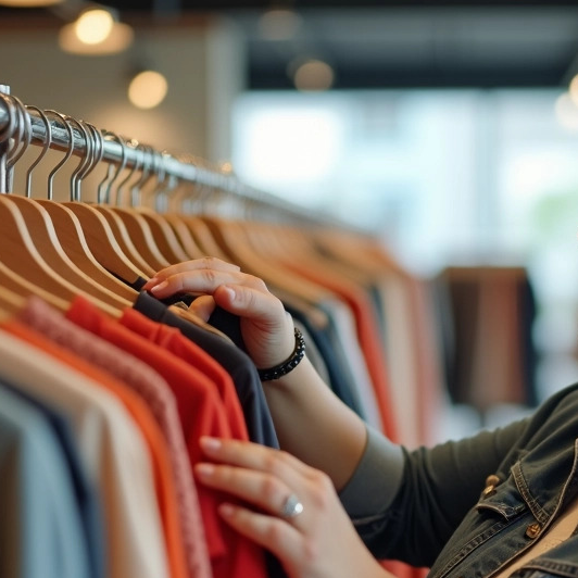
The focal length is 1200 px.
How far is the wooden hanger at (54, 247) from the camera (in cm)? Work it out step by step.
Endpoints: (27, 106), (84, 294)
Real size: about 22.7 cm
Size in pixels = sqrt((84 - 27)^2 + (294 - 106)^2) = 196 px
Distance = focal length * real size / size in pixels = 1200 * 22.7 / 196 = 139.0 cm
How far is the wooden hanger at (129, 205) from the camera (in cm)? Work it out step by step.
Endpoints: (134, 139), (139, 268)
Real size: about 18.6 cm
Size in pixels = sqrt((139 - 134)^2 + (268 - 139)^2) = 129 px
Distance = focal length * real size / size in pixels = 1200 * 18.6 / 129 = 173.0 cm
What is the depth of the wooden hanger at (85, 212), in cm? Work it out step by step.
Endpoints: (71, 118), (118, 292)
Real size: about 23.5 cm
Size in pixels = sqrt((118 - 71)^2 + (292 - 118)^2) = 180 px
Distance = focal length * real size / size in pixels = 1200 * 23.5 / 180 = 156.7 cm
